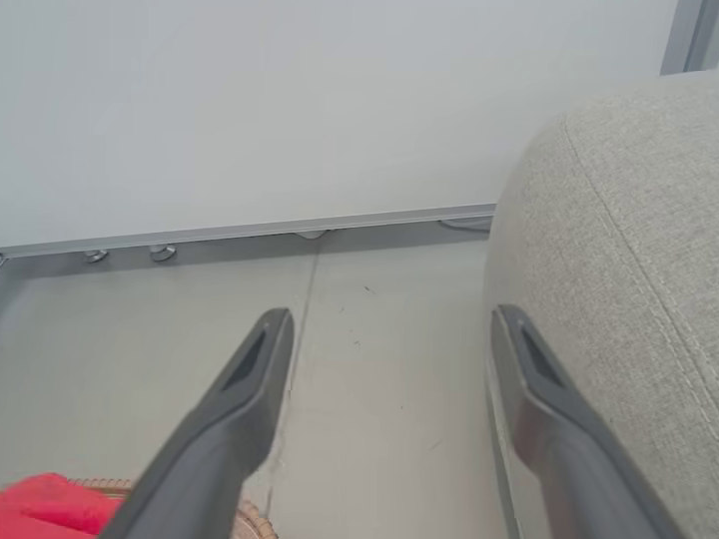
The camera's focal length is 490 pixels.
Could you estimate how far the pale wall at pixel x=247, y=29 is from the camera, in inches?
21.7 in
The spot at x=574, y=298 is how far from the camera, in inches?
9.2 in
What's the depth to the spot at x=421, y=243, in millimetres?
779 mm
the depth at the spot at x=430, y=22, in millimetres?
542 mm
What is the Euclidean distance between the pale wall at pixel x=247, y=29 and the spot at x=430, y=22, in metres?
0.204 m
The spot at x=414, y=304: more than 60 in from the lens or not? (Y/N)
N
